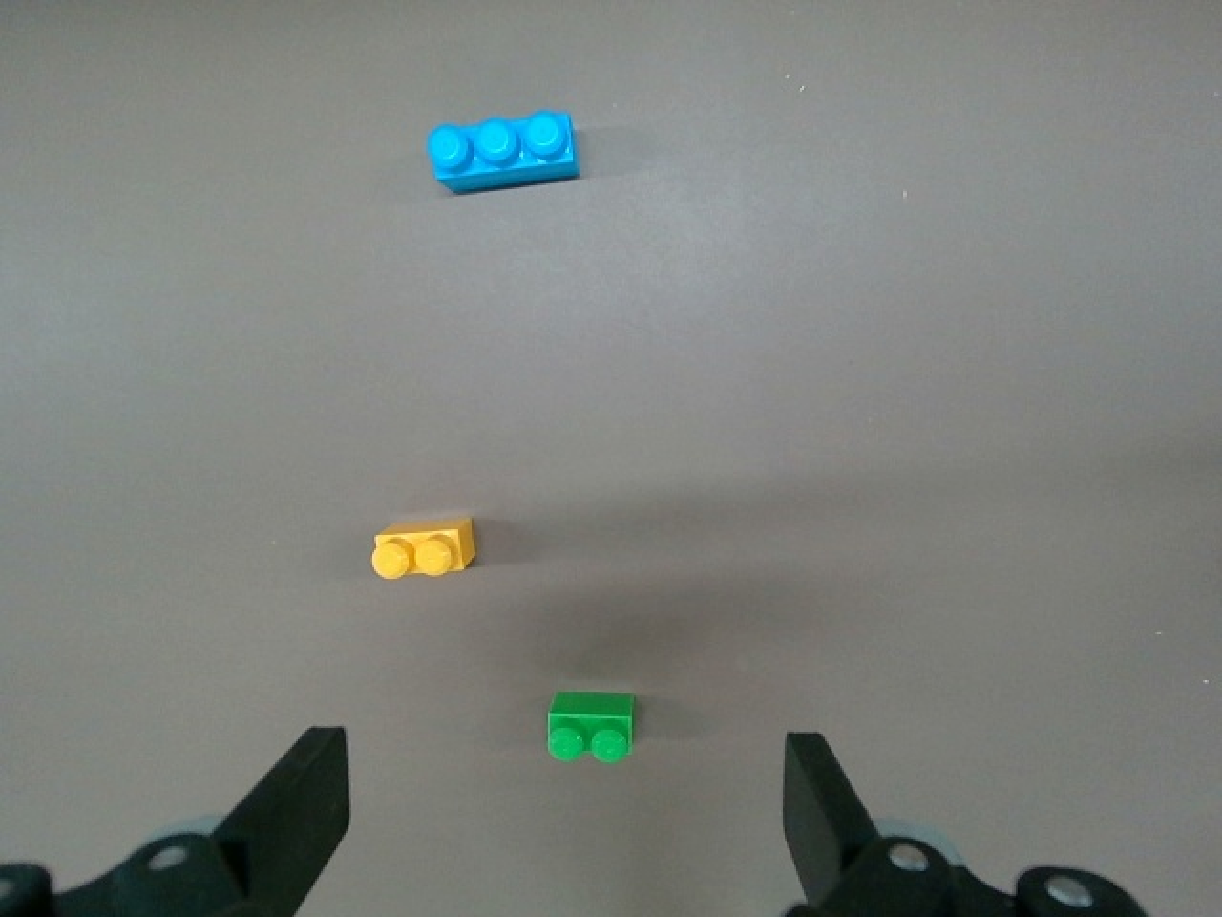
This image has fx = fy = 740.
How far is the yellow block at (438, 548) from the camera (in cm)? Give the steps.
Physical size ≈ 7.2 cm
Edges: (372, 554), (475, 545)
Size in pixels = sqrt((475 - 372)^2 + (554 - 545)^2) = 103 px
Depth = focal length * physical size / size in pixels = 740 * 7.2 / 103 = 51.7 cm
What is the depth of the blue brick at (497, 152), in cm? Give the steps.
Physical size ≈ 9.5 cm
Edges: (431, 161), (575, 142)
Size in pixels = sqrt((575 - 431)^2 + (161 - 142)^2) = 145 px
Depth = focal length * physical size / size in pixels = 740 * 9.5 / 145 = 48.5 cm
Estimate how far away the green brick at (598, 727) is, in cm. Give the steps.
Physical size ≈ 6.2 cm
Edges: (548, 725), (632, 729)
Size in pixels = sqrt((632 - 548)^2 + (729 - 725)^2) = 84 px
Depth = focal length * physical size / size in pixels = 740 * 6.2 / 84 = 54.6 cm
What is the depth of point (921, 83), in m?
0.503
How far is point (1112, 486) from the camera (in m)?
0.540
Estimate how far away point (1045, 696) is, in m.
0.569
